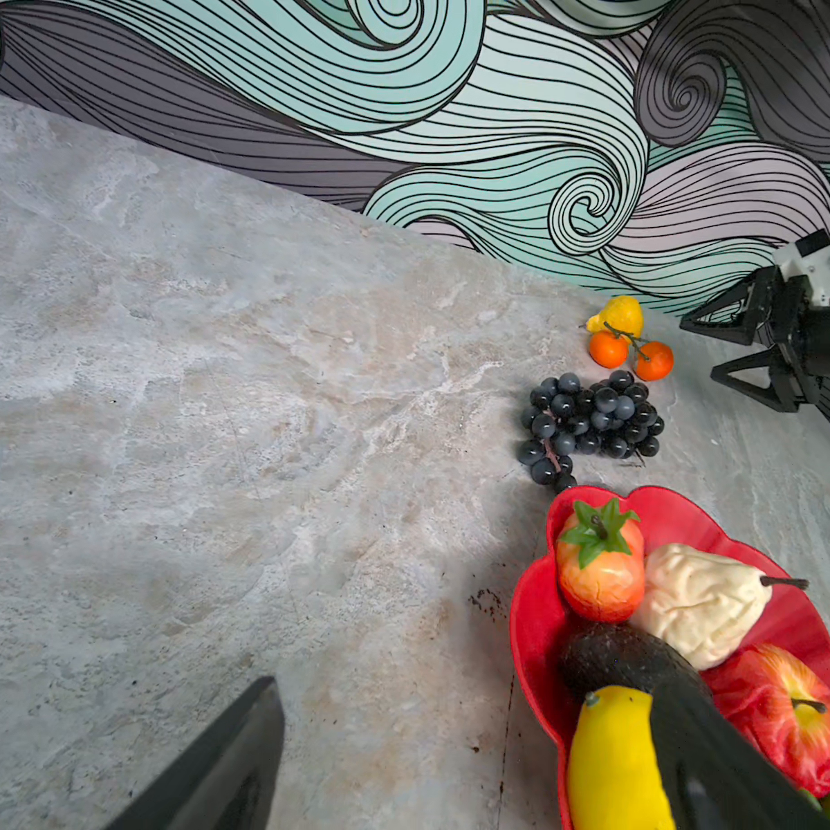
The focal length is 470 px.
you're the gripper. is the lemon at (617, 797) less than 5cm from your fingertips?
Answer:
No.
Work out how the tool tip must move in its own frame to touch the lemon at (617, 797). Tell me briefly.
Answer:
It's 5.5cm to the right, 10.6cm down and 3.3cm forward.
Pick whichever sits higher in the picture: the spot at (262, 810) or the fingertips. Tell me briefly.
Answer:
The fingertips are higher in the picture.
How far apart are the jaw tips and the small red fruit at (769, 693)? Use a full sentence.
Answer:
The gap between the jaw tips and the small red fruit at (769, 693) is about 22.9cm.
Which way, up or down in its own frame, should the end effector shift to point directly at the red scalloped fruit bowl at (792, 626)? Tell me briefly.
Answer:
Go down.
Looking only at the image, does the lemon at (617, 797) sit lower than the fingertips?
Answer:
Yes.
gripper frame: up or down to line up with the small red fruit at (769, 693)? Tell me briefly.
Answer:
It's down.
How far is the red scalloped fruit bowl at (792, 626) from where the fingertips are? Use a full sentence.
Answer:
From the fingertips, the distance to the red scalloped fruit bowl comes to 32.8cm.
